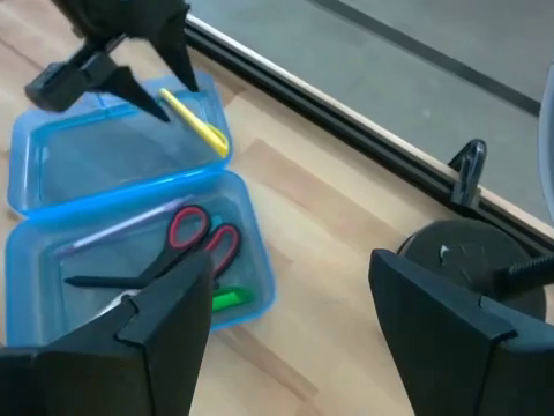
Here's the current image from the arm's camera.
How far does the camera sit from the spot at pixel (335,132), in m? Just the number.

0.410

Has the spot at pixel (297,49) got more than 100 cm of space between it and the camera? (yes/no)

yes

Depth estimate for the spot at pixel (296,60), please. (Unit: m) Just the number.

1.568

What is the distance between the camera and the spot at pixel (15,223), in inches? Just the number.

14.4

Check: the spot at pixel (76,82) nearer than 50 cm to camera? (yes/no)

yes

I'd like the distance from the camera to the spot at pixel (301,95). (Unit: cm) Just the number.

41.9

